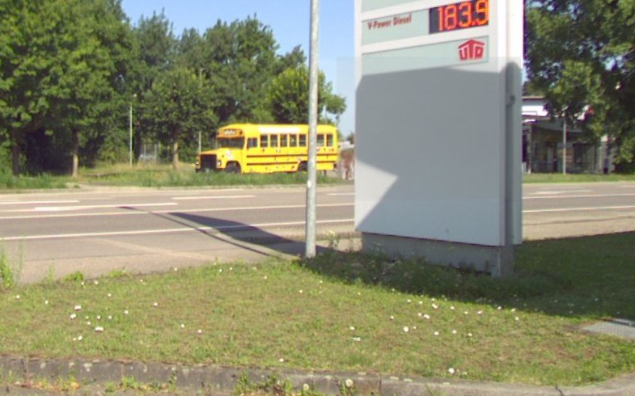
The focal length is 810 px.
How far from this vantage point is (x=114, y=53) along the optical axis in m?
40.7

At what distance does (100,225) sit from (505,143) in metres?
8.37

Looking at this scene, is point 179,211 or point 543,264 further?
point 179,211

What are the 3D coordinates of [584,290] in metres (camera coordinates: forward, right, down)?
(9.19, 2.62, 0.90)

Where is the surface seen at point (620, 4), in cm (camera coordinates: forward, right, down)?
(6177, 2018, -1311)

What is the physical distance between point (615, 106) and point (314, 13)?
61.4m

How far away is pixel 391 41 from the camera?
10.0 meters

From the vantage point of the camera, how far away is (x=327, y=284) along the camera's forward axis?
28.8ft

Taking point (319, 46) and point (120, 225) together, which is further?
point (120, 225)

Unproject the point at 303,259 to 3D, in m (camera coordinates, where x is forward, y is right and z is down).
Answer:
(11.42, -0.22, 0.83)

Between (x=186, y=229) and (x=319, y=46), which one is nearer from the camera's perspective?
(x=319, y=46)

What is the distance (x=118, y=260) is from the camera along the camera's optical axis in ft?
35.3

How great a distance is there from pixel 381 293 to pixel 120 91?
3775cm

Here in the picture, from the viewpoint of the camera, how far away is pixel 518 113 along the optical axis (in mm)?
9299

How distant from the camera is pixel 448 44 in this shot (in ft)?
31.1

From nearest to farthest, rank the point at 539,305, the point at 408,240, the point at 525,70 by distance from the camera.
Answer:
the point at 539,305 < the point at 525,70 < the point at 408,240

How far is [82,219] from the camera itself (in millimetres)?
15846

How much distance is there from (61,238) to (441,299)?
7016mm

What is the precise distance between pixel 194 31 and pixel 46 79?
43.7 m

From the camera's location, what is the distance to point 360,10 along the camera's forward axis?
34.0 feet

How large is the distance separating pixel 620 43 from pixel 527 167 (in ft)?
194

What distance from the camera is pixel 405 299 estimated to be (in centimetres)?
795

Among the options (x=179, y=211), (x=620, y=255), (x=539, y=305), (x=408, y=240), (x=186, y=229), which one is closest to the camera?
(x=539, y=305)
